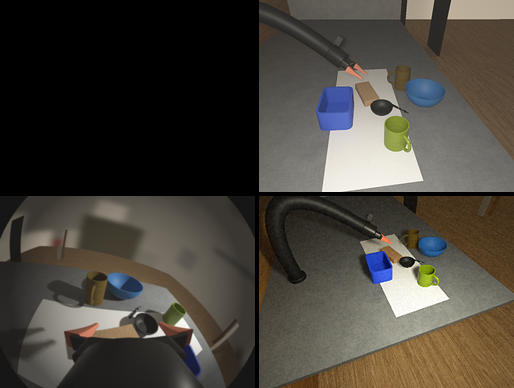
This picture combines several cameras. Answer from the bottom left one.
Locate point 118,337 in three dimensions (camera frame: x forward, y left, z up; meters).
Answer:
(0.189, 0.022, -0.111)

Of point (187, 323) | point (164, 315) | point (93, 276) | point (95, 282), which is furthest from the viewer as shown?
point (187, 323)

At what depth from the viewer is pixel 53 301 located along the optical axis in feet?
0.717

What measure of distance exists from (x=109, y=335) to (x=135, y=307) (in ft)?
0.615

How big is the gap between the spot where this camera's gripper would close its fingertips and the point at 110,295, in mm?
240

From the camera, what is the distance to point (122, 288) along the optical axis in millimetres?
430

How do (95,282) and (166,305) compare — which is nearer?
(95,282)

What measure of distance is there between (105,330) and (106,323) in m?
0.051

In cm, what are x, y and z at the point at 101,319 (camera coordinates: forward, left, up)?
(24.8, 7.9, -8.4)

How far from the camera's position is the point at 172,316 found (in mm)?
300

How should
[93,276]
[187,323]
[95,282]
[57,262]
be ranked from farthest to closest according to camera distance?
1. [57,262]
2. [187,323]
3. [93,276]
4. [95,282]

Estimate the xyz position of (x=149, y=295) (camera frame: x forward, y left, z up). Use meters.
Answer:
(0.483, -0.125, -0.020)

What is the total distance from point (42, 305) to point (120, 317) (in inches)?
10.87

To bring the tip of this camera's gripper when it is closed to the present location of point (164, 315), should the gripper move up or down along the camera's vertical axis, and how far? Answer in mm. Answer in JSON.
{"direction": "down", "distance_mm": 43}

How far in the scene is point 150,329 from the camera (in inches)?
10.64

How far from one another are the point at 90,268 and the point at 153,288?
1.916m

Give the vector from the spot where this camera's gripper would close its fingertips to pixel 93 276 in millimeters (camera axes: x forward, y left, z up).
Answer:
(142, 121, 112)

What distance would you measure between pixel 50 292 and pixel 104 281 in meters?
0.231

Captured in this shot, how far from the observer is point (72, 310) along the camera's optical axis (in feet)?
0.753

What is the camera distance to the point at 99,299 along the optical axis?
0.273m

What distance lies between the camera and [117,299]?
358 millimetres

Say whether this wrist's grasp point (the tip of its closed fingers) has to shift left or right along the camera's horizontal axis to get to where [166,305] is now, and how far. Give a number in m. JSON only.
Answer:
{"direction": "right", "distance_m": 0.219}

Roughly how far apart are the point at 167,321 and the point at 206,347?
0.311 meters

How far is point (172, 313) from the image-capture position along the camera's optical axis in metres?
0.301

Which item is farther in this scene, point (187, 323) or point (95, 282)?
point (187, 323)

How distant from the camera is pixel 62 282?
0.309 meters
